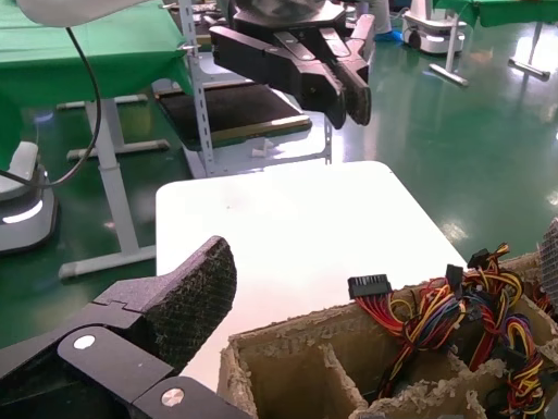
Input: Camera-wise, the spot at pixel (439, 192) or the spot at pixel (297, 180), which is closer?
Output: The spot at pixel (297, 180)
Input: For my depth test, please say which of the spot at pixel (237, 97) and the spot at pixel (410, 266) is the farther object.
Output: The spot at pixel (237, 97)
Input: How far off is the spot at pixel (465, 190) from whoever took this picture in centimetres?
Output: Approximately 233 cm
Input: I want to know how far the spot at pixel (533, 177) is from the camera. Measure in centimetres.
Output: Approximately 242 cm
Input: Measure the spot at pixel (410, 266) to the spot at pixel (237, 97), straight line. Measure in centimetres.
Output: Approximately 149 cm
